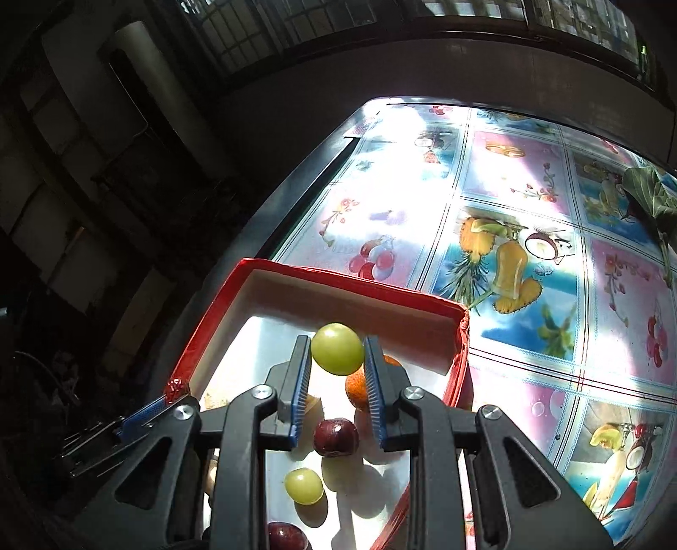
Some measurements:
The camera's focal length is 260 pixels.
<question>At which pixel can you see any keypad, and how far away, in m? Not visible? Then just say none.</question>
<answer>none</answer>
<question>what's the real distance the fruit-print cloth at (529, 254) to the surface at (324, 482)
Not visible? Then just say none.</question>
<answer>0.231 m.</answer>
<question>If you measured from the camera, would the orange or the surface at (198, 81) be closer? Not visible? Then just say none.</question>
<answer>The orange.</answer>
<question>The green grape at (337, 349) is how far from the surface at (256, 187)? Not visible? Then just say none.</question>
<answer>1.871 m.</answer>
